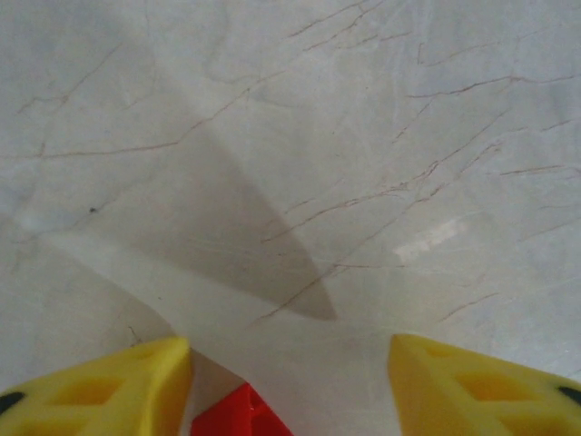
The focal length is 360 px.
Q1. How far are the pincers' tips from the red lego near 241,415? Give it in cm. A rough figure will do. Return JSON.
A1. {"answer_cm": 2}

